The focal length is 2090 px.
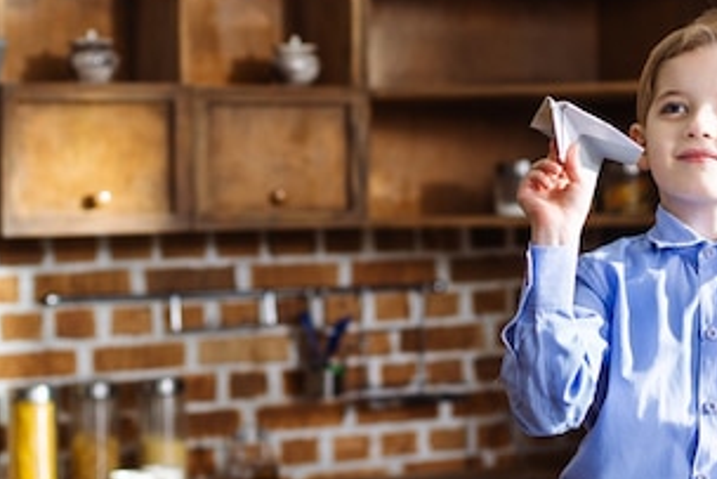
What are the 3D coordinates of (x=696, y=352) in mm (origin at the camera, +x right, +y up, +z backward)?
(408, -136, -2509)

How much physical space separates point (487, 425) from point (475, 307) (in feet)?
0.96

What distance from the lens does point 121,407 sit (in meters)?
4.75

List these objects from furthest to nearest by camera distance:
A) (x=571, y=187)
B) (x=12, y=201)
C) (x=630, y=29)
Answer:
(x=630, y=29) → (x=12, y=201) → (x=571, y=187)

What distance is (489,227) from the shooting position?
16.8 feet

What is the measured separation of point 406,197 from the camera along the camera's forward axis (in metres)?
5.00

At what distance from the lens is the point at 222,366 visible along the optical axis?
4852 mm

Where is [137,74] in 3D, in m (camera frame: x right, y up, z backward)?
(-0.49, 0.37, -4.68)

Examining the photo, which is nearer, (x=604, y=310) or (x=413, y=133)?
(x=604, y=310)

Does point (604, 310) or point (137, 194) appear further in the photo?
point (137, 194)

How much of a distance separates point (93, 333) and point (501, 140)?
1109 millimetres

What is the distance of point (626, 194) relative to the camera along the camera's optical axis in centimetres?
485

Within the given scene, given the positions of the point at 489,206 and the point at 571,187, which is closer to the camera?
the point at 571,187

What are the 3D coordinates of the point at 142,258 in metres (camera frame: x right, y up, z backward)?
(-0.49, -0.04, -4.77)

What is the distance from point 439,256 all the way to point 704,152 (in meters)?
2.63

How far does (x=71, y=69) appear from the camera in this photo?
4.59 metres

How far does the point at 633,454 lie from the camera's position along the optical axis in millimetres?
2482

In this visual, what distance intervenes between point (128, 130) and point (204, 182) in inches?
7.9

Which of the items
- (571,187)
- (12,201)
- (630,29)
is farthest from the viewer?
(630,29)

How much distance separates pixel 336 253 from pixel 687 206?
8.14 ft

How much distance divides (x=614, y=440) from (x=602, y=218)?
224 cm

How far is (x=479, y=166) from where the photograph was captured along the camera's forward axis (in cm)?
506

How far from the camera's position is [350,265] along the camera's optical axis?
16.4 feet
